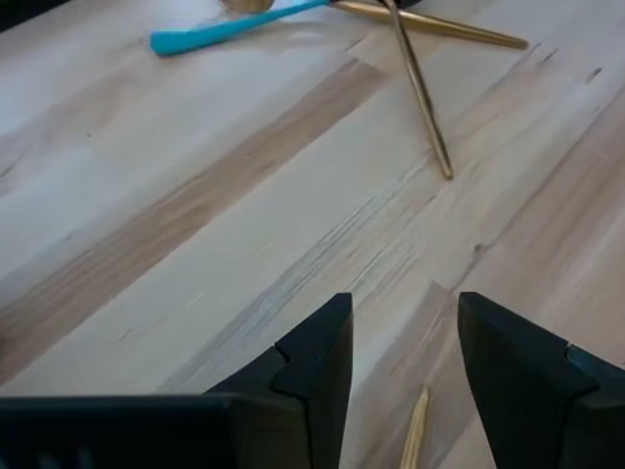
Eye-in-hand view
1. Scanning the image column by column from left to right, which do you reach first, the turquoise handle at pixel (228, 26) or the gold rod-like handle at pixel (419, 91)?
The turquoise handle.
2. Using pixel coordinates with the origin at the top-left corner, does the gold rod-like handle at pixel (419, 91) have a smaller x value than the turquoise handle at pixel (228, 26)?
No.
